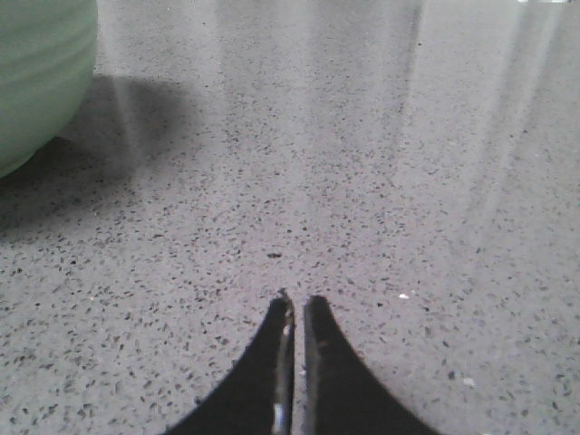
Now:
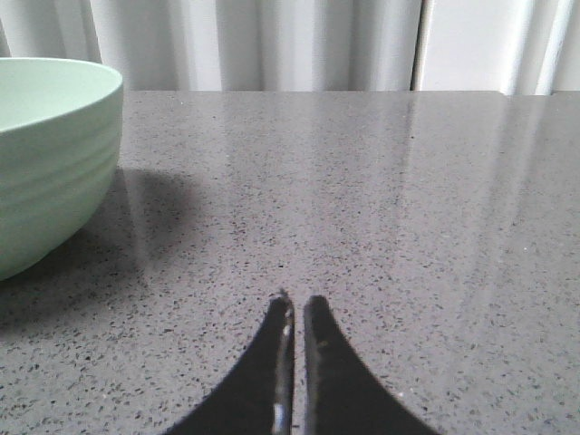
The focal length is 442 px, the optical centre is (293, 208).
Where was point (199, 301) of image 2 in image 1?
[191, 207]
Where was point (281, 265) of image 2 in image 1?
[277, 173]
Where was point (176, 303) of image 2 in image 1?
[166, 209]
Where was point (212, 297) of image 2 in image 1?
[204, 204]
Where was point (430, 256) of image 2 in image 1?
[435, 163]
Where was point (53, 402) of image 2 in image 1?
[37, 305]
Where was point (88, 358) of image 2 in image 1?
[73, 262]
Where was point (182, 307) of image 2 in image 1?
[173, 213]
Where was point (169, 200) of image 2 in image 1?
[157, 108]
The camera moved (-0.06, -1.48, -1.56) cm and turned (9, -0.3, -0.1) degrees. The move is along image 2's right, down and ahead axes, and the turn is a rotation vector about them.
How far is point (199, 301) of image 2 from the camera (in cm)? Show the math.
Same point in image 1: (191, 207)
Lens distortion: small
Without the rotation = (191, 207) rotated by (-9, 0.3, 0.1) degrees = (192, 277)
Shift in y = 277 - 301 = -24 px
Pixels from centre = 277 - 208 = 69 px
Depth = (focal length · move down - pixels from centre · move ahead) / shift = (442 · (-1.48) - 69 · (-1.56)) / (-24) = (-654.16 - (-107.64)) / (-24) = -546.52 / (-24) = 22.8 cm
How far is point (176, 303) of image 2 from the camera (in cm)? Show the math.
Same point in image 1: (166, 209)
Lens distortion: small
Without the rotation = (166, 209) rotated by (-9, 0.3, 0.1) degrees = (167, 279)
Shift in y = 279 - 303 = -24 px
Pixels from centre = 279 - 208 = 71 px
Depth = (focal length · move down - pixels from centre · move ahead) / shift = (442 · (-1.48) - 71 · (-1.56)) / (-24) = (-654.16 - (-110.76)) / (-24) = -543.4 / (-24) = 22.6 cm
